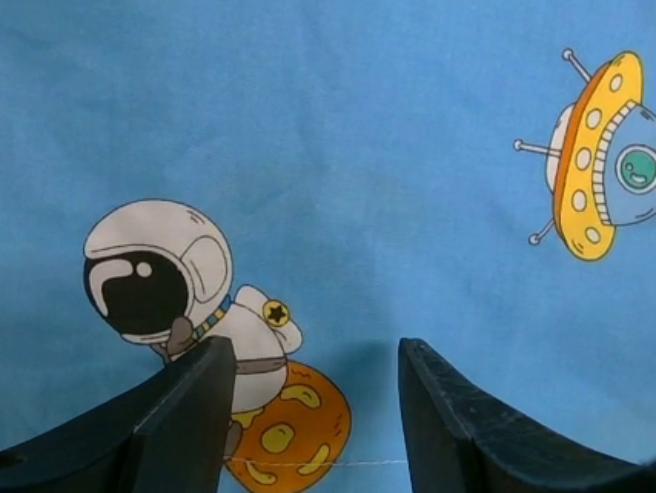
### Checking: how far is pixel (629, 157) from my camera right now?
Close to 6.6 inches.

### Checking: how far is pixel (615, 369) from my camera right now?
Close to 6.8 inches.

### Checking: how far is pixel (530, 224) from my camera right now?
Close to 6.5 inches.

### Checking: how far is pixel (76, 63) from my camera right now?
Close to 5.5 inches.

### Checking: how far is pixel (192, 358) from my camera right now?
Close to 5.0 inches.

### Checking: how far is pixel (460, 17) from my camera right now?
Close to 6.1 inches.

